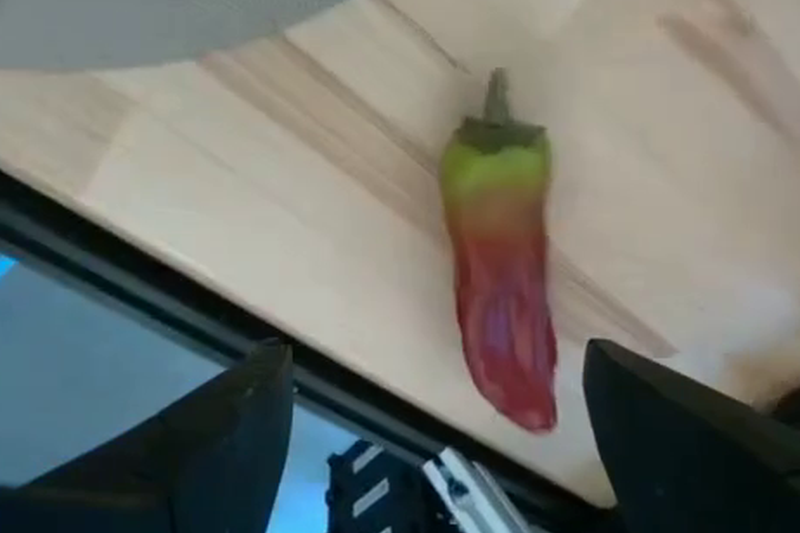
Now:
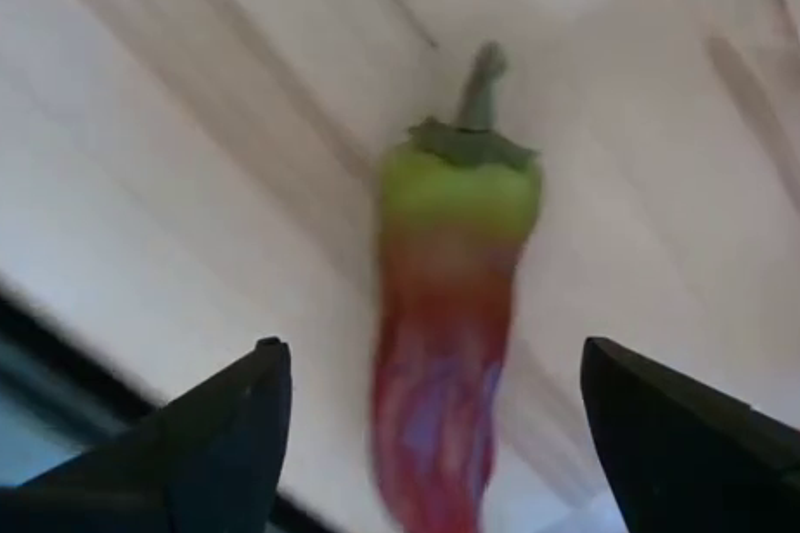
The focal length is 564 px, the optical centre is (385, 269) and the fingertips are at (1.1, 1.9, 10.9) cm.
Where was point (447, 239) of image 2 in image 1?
[490, 202]
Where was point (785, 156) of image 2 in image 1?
[748, 88]
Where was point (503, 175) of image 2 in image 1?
[519, 153]
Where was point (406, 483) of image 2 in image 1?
[493, 371]
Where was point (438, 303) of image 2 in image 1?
[492, 244]
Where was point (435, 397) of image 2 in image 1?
[501, 307]
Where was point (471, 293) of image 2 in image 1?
[515, 233]
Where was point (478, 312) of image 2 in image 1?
[522, 245]
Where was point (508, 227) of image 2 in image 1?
[531, 186]
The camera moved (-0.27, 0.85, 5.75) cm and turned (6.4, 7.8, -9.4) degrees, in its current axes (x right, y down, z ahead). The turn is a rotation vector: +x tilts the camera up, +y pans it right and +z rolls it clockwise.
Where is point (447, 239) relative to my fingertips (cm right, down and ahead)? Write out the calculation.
Match in image 1: (490, 202)
Lens distortion: small
Corrected for the turn = (490, 202) rotated by (-6.4, -7.8, 9.4) degrees = (416, 277)
Shift in y = 277 - 239 = 38 px
Pixels from centre = 277 - 269 = 8 px
Depth = (focal length * move down - pixels from centre * move ahead) / shift = (564 * 0.85 - 8 * 5.75) / 38 = (479.4 - 46) / 38 = 433.4 / 38 = 11.4 cm
Right of the camera = (x - centre x) * depth / focal length = (447 - 385) * 11.4 / 564 = 1.3 cm
Down from the camera = (y - centre y) * depth / focal length = (239 - 269) * 11.4 / 564 = -0.6 cm
Offset = (right, down, depth) - fingertips = (1.3, -0.6, 11.4) - (1.1, 1.9, 10.9) = (0.2, -2.5, 0.5) cm
Between the fingers? no
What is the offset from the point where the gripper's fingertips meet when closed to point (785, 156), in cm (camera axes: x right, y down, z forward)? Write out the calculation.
Match in image 1: (748, 88)
Lens distortion: small
Corrected for the turn = (748, 88) rotated by (-6.4, -7.8, 9.4) degrees = (658, 215)
Shift in x = 658 - 785 = -127 px
Pixels from centre = 658 - 385 = 273 px
Depth = (focal length * move right - pixels from centre * move ahead) / shift = (564 * (-0.27) - 273 * 5.75) / (-127) = (-152.28 - 1569.75) / (-127) = -1722.03 / (-127) = 13.6 cm
Right of the camera = (x - centre x) * depth / focal length = (785 - 385) * 13.6 / 564 = 9.6 cm
Down from the camera = (y - centre y) * depth / focal length = (156 - 269) * 13.6 / 564 = -2.7 cm
Offset = (right, down, depth) - fingertips = (9.6, -2.7, 13.6) - (1.1, 1.9, 10.9) = (8.5, -4.6, 2.7) cm
Between the fingers? no
